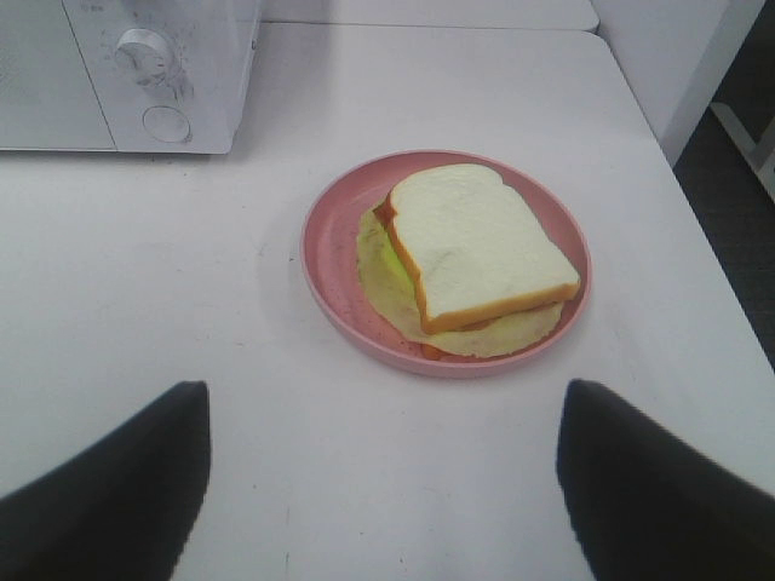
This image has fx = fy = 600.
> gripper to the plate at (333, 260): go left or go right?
Left, I think.
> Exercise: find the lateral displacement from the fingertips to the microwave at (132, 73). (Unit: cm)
17.2 cm to the left, roughly.
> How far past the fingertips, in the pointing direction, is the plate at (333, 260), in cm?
Roughly 32.6 cm ahead of the tips.
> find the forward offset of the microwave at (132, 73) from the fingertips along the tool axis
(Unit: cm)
Close to 35.2 cm.
